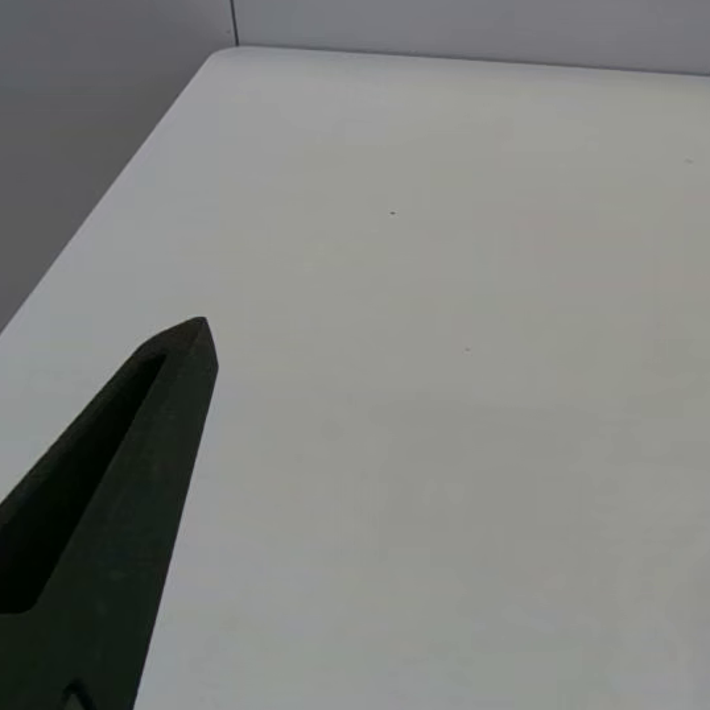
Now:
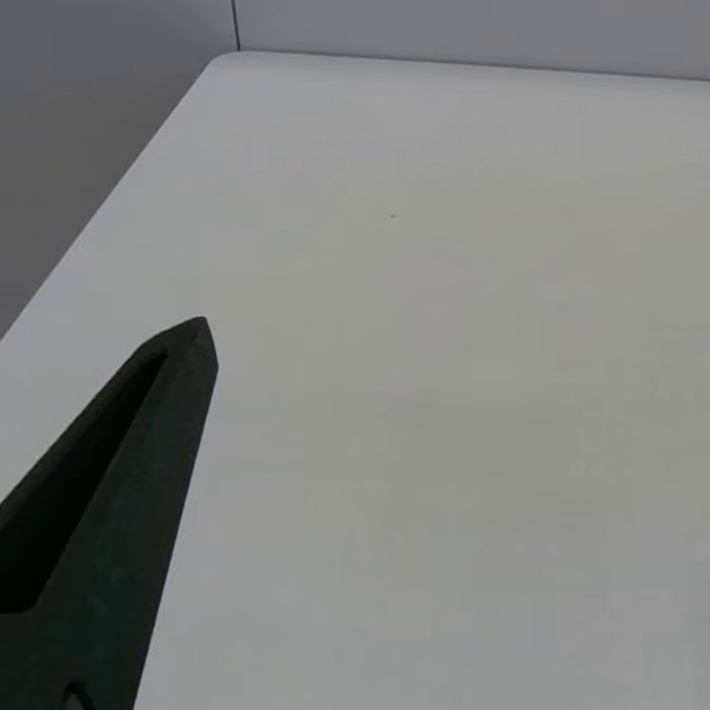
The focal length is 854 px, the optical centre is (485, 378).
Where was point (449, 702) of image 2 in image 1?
[449, 705]
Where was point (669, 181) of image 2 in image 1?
[671, 177]
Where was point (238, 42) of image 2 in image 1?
[236, 38]
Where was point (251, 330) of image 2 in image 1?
[251, 328]
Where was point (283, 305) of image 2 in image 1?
[281, 303]
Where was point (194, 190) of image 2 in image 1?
[192, 187]
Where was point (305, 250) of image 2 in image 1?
[304, 247]
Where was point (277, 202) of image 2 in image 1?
[276, 199]
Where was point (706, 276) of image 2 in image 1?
[708, 273]
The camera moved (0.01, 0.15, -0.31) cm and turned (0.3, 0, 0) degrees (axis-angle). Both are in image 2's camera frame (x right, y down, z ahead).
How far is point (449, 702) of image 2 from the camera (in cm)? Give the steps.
Same point in image 1: (449, 705)
Lens distortion: small
Without the rotation = (449, 705) rotated by (-0.3, 0, 0) degrees = (449, 710)
Parallax in y = 710 − 702 = 8 px, too small to triangulate
Depth ≈ 28.8 cm
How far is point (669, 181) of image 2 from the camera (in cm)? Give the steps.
Same point in image 1: (671, 177)
Lens distortion: small
Without the rotation = (671, 177) rotated by (-0.3, 0, 0) degrees = (671, 182)
Parallax in x = 671 − 669 = 2 px, too small to triangulate
Depth ≈ 57.6 cm
